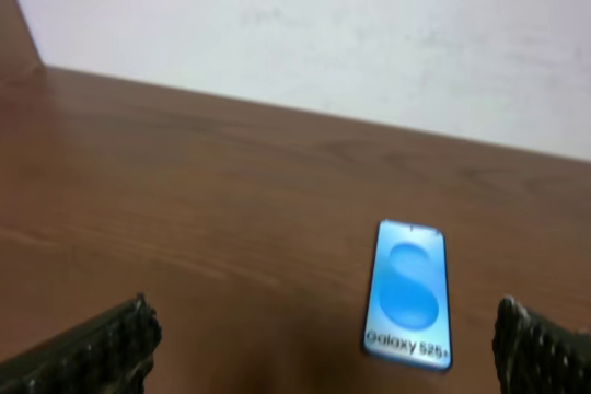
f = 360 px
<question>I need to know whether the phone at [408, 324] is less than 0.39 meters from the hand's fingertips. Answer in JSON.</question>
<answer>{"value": true}</answer>
